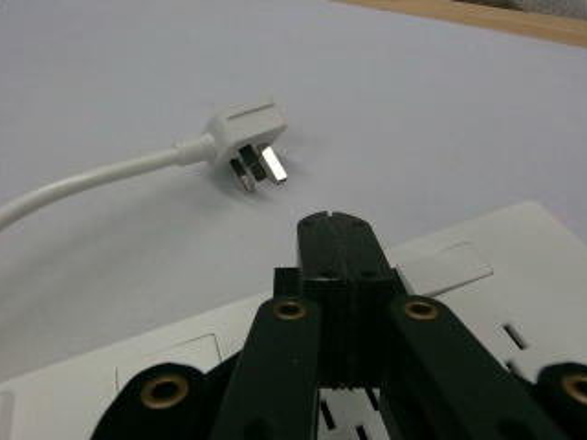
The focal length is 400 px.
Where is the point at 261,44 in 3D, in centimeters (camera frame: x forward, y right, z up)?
(30.4, -2.4, 13.4)

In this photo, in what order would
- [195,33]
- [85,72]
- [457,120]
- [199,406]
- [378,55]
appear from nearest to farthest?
[199,406], [457,120], [378,55], [85,72], [195,33]

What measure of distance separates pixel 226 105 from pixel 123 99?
75 mm

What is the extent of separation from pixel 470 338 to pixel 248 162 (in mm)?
137

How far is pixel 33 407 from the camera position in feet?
0.36

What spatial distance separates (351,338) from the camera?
76 mm

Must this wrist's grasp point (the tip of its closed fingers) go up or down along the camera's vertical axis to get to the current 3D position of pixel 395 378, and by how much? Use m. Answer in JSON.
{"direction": "down", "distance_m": 0.021}

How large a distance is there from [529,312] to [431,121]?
0.13m

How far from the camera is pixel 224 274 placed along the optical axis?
163mm

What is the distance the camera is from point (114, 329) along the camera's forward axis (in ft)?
0.49

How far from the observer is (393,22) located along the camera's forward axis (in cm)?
30.9

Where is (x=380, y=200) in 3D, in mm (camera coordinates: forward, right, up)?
(183, 40, 9)

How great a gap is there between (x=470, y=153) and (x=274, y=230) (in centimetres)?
10.7

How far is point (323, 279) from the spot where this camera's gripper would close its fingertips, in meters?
0.04

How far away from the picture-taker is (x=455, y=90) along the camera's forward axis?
0.24m

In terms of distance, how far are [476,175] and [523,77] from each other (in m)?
0.10

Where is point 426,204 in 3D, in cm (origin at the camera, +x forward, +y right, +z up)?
(17.8, 6.0, 0.7)

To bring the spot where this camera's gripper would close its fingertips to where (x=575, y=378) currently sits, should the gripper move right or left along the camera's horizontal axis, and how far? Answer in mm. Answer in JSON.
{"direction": "right", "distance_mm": 31}

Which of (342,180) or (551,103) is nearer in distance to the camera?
(342,180)

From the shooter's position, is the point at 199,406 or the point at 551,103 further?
the point at 551,103

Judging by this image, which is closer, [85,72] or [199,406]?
[199,406]

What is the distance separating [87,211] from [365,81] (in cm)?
18.0

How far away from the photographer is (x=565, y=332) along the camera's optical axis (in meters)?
0.11

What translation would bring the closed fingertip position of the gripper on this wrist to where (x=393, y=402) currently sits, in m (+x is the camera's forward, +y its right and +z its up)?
(-0.043, 0.008, -0.025)

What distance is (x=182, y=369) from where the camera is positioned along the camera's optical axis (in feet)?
0.20

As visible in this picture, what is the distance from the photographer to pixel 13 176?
0.725 ft

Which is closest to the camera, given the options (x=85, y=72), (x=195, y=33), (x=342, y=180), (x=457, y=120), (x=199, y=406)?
(x=199, y=406)
